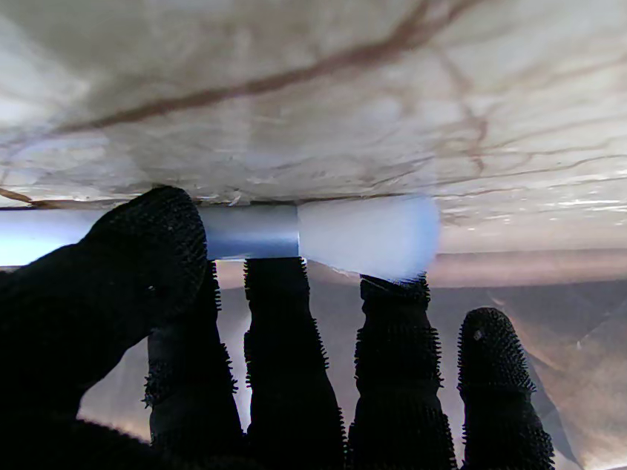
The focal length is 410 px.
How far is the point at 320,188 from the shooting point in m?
0.095

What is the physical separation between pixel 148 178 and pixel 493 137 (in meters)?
0.065

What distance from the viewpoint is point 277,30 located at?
3.4cm

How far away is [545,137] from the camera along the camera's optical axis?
0.202ft

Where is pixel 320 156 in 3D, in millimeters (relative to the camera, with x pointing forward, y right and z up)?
(69, 1, 13)

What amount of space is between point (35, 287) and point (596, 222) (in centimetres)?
19.5

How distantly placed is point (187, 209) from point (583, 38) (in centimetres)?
7.1

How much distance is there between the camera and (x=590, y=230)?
0.682 ft

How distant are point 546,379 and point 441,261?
137mm

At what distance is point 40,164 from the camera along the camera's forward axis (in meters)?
0.071

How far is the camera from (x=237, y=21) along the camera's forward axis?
0.033 m

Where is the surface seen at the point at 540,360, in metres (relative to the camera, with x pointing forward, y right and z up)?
(0.355, 0.202, -0.112)

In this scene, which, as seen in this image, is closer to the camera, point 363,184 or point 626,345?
point 363,184

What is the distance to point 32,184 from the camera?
0.085 m

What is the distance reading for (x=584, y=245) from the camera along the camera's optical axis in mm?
307

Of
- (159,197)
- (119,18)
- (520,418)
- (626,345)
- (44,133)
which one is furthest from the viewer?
(626,345)

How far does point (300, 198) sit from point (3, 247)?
0.264ft

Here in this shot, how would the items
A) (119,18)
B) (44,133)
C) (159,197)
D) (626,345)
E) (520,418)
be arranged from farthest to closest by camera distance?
(626,345), (520,418), (159,197), (44,133), (119,18)

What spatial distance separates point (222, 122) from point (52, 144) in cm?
2.8

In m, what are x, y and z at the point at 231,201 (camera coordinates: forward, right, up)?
(0.112, -0.022, 0.009)

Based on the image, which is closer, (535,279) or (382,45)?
(382,45)

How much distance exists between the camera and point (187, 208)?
8.5cm

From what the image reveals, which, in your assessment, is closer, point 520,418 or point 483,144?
point 483,144
